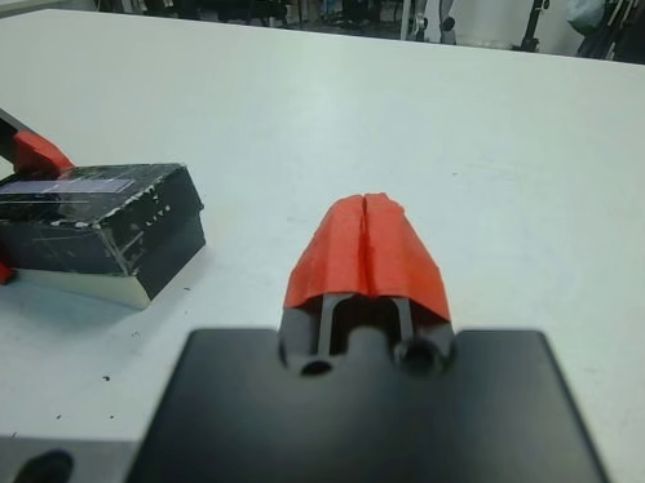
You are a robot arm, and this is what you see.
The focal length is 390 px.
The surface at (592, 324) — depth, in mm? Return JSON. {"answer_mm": 152}
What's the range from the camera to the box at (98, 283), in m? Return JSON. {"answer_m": 0.171}
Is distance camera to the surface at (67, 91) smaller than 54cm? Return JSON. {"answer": true}
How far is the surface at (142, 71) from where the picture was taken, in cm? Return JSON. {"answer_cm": 44.5}
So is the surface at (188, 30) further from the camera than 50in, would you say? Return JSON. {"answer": false}
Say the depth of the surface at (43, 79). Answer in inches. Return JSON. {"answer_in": 16.8}
